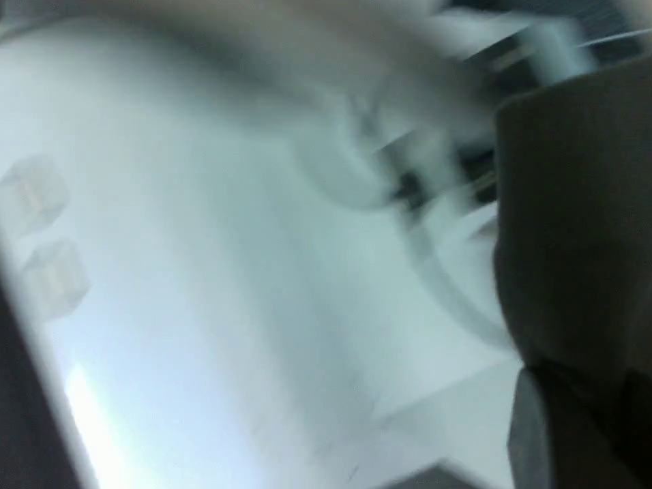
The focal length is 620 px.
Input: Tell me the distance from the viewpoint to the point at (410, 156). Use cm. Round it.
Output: 40 cm.
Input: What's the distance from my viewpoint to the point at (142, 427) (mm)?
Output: 448 mm.
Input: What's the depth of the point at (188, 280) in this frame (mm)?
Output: 436 mm.
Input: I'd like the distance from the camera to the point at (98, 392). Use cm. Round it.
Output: 46 cm.
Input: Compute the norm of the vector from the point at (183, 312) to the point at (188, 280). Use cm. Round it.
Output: 2 cm.
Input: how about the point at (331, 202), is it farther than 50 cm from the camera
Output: No.
